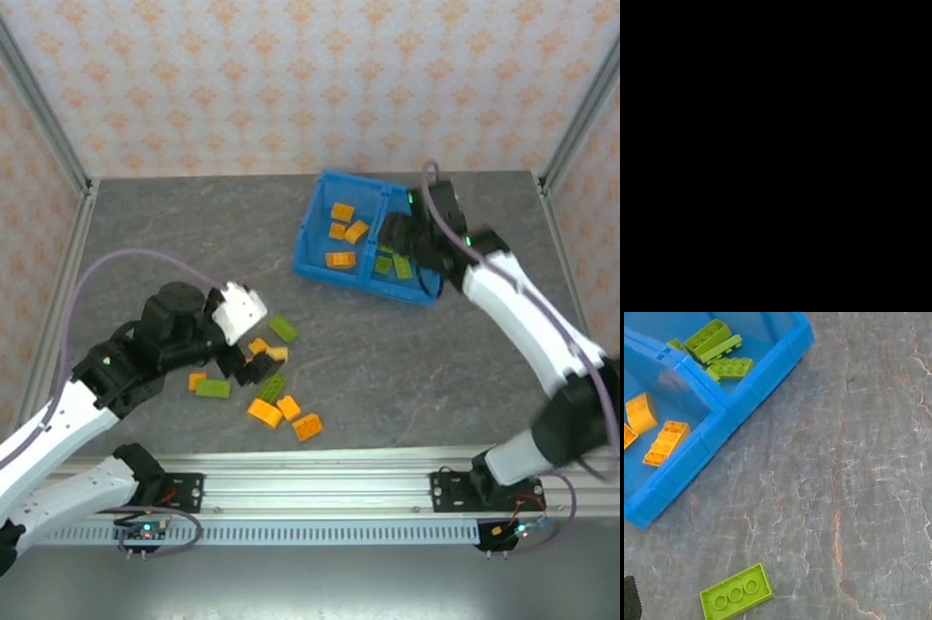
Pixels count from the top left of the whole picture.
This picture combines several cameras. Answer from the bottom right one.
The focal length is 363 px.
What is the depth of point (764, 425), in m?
0.442
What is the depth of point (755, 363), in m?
0.500
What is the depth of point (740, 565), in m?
0.353
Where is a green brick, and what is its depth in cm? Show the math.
Location: (735, 593)
Edge pixels: (703, 611), (768, 579)
Size in the image = sqrt((768 - 703)**2 + (611 - 579)**2) = 72 px
Physical size ~ 6.7 cm
Distance from the camera = focal length * physical size / size in the image = 363 * 6.7 / 72 = 33.8 cm
